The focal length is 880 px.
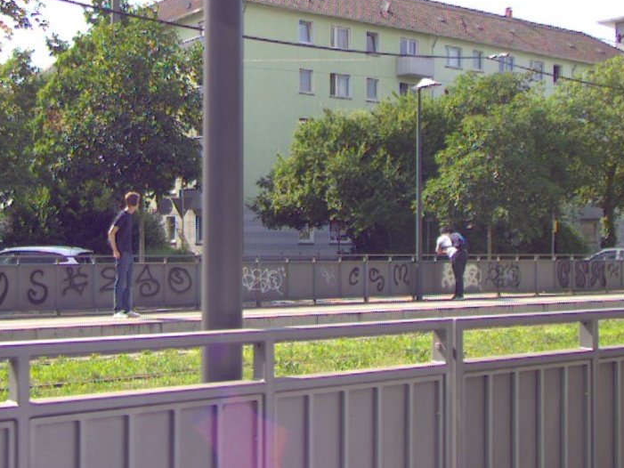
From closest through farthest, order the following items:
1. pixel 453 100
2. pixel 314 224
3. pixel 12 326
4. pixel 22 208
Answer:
1. pixel 12 326
2. pixel 22 208
3. pixel 453 100
4. pixel 314 224

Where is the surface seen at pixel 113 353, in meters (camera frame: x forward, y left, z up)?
(10.74, 2.48, -1.45)

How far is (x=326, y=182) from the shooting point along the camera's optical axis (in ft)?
127

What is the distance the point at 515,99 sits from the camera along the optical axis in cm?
4105

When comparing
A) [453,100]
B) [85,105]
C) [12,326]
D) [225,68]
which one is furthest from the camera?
[453,100]

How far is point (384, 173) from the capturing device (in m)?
38.5

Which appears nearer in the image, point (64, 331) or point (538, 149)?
point (64, 331)

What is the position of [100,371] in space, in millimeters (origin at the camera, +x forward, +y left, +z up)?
(9505, 2346, -1476)

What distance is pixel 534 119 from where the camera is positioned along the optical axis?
132 ft

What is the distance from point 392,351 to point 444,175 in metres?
24.1

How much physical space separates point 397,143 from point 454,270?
804 inches

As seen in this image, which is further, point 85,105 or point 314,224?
point 314,224

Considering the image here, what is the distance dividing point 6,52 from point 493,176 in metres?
37.6

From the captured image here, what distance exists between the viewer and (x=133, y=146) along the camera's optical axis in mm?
24536

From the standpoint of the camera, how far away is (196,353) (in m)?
10.8

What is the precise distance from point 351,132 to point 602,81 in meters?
14.6

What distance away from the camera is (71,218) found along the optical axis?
2848cm

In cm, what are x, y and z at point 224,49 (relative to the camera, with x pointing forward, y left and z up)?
(240, 24, 49)

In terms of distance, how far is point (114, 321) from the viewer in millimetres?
12115

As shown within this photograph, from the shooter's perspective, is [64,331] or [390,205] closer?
[64,331]

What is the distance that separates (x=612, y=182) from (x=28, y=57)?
3729cm

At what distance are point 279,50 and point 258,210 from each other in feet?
38.3

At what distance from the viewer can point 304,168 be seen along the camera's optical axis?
1559 inches
